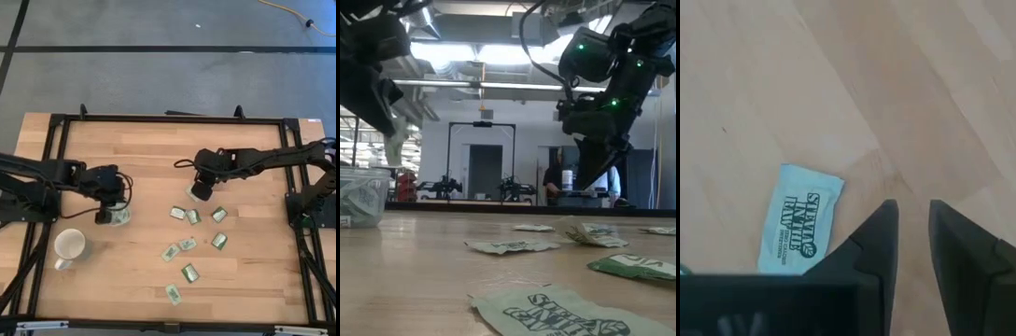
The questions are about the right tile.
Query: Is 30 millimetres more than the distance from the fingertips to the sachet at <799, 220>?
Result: Nope.
